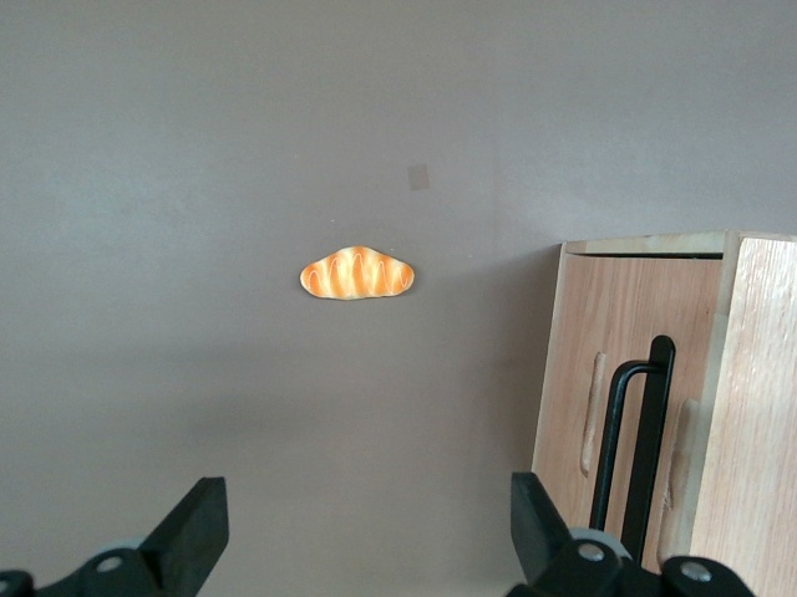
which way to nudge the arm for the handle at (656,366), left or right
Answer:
right
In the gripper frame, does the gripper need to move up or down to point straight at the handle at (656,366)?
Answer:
down
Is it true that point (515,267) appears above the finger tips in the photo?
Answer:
yes
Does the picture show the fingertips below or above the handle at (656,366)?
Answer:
below
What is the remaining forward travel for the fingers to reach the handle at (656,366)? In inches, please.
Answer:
7.2
